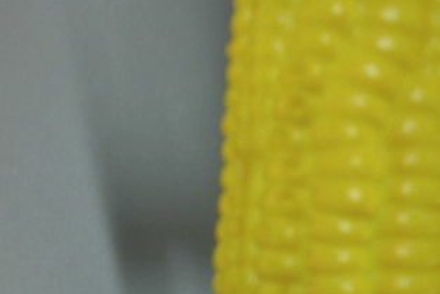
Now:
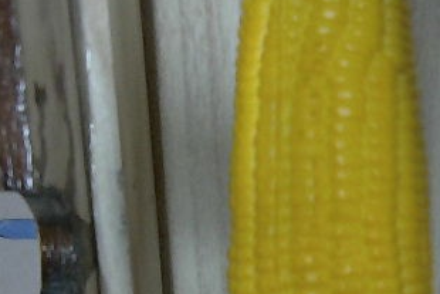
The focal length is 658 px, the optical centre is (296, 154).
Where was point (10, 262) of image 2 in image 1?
out of view
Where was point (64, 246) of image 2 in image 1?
out of view
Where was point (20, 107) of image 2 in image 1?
out of view
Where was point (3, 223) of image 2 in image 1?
out of view
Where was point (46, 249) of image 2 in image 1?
out of view
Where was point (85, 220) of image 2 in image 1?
out of view
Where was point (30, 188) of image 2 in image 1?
out of view
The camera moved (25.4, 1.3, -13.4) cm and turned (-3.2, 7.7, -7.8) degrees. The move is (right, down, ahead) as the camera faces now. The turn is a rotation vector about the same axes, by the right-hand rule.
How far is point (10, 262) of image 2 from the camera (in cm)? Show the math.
Same point in image 1: out of view, so can't triangulate
Depth by eye ≈ 33.8 cm
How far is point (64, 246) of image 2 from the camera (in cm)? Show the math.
Same point in image 1: out of view, so can't triangulate
Depth by eye ≈ 15.7 cm
